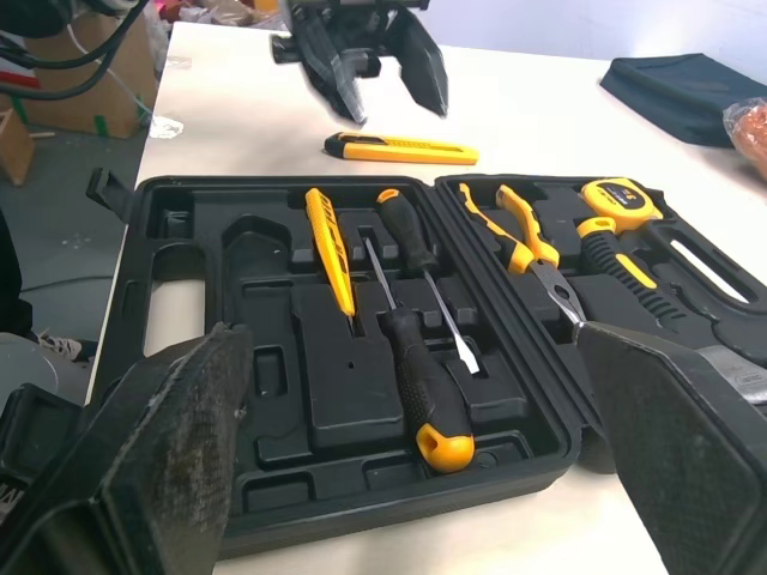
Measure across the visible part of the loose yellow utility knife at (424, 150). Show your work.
True span ≈ 14.4 cm
Edge pixels: (325, 145), (478, 154)
Apparent span = √((478 − 325)² + (154 − 145)²) = 153 px
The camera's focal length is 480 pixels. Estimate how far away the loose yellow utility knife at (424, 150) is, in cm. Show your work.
Depth = focal length × true span ÷ apparent span = 480 × 14.4 ÷ 153 = 45.2 cm
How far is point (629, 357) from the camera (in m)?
0.080
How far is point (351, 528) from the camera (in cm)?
16.8
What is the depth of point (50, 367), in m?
0.373
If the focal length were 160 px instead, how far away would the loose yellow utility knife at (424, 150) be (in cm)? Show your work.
Depth = focal length × true span ÷ apparent span = 160 × 14.4 ÷ 153 = 15.1 cm
